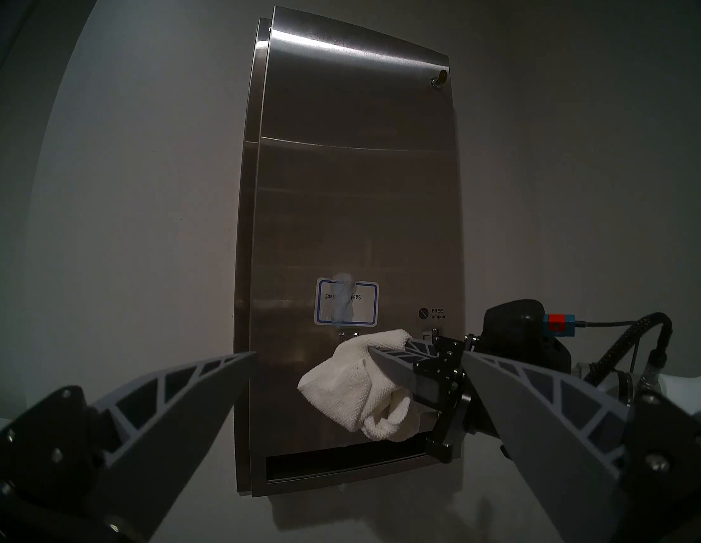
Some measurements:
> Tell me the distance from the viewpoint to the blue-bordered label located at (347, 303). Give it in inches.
About 15.7 in
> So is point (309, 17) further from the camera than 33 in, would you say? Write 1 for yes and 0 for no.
0
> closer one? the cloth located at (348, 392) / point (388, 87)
The cloth located at (348, 392)
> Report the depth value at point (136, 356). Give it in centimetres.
About 36.3 cm
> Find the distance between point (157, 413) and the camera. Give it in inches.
About 2.6 in
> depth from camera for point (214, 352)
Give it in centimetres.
About 39.5 cm
